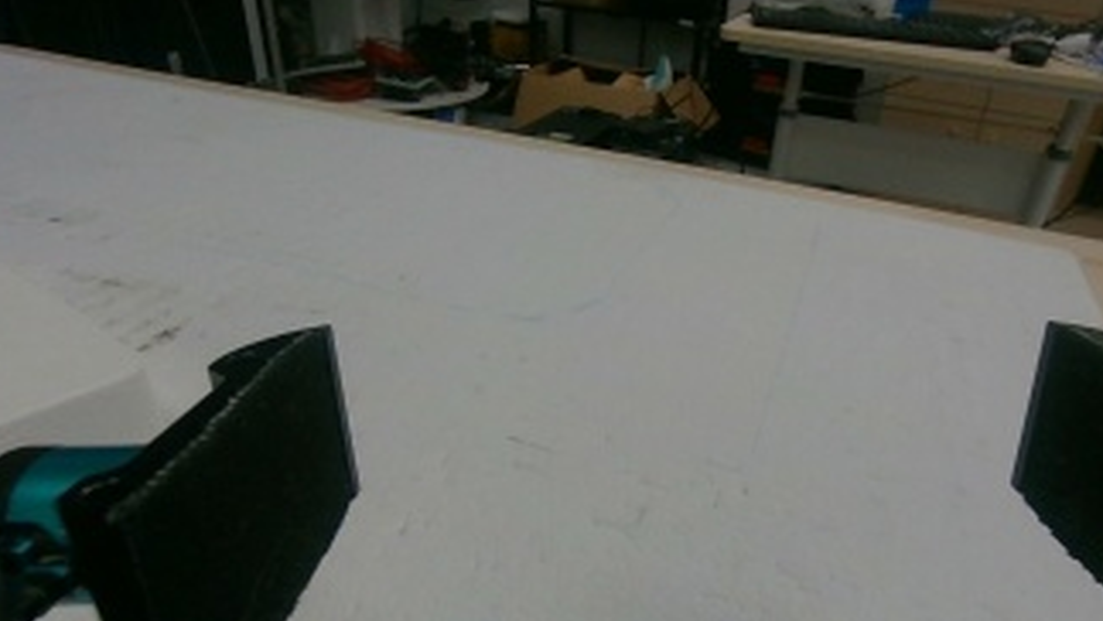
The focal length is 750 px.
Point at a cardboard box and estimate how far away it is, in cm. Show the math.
Location: (561, 83)
Opposite edges: (520, 93), (705, 93)
Size in the image = 705 - 520 = 185 px
Physical size ≈ 64.6 cm
Distance from the camera = focal length · physical size / size in the image = 750 · 64.6 / 185 = 261.9 cm
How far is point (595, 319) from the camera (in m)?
0.27
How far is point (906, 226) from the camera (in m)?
0.39
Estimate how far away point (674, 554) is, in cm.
17.8
